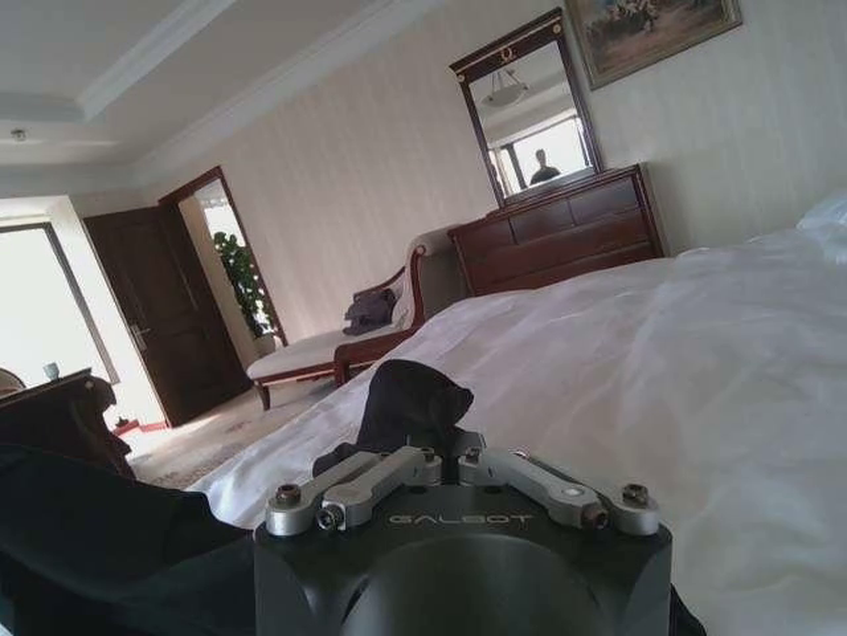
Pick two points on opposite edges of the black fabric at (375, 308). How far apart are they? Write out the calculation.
Physical size ≈ 37.2 cm
Endpoints: (346, 319), (395, 302)
Size in the image = √((395 − 346)² + (319 − 302)²) = 52 px
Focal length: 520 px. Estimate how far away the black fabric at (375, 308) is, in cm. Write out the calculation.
Distance = focal length × physical size / size in the image = 520 × 37.2 / 52 = 372.0 cm
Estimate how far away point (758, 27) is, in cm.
263.5
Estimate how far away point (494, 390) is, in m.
0.76
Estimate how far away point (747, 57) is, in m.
2.69
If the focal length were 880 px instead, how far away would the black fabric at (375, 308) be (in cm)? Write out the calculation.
Distance = focal length × physical size / size in the image = 880 × 37.2 / 52 = 629.5 cm
